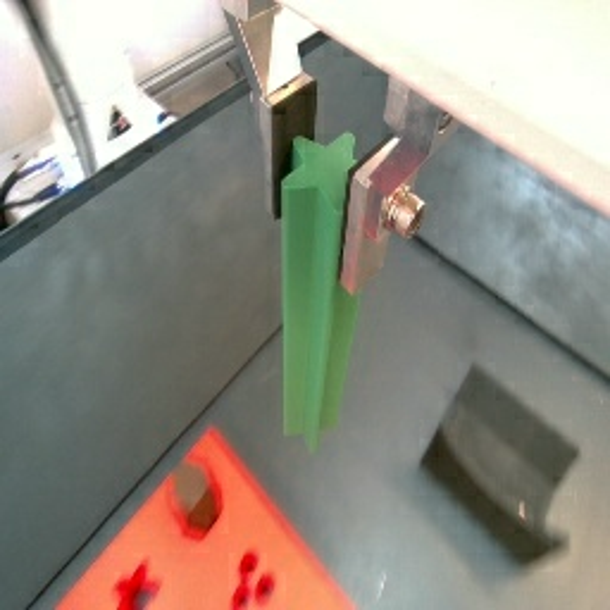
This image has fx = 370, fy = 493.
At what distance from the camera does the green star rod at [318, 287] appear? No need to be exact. 0.15m
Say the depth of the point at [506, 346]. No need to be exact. 0.48m
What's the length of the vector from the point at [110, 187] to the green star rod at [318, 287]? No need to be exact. 0.31m
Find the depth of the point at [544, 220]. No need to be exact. 0.48m
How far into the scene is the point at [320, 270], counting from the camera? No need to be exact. 0.15m
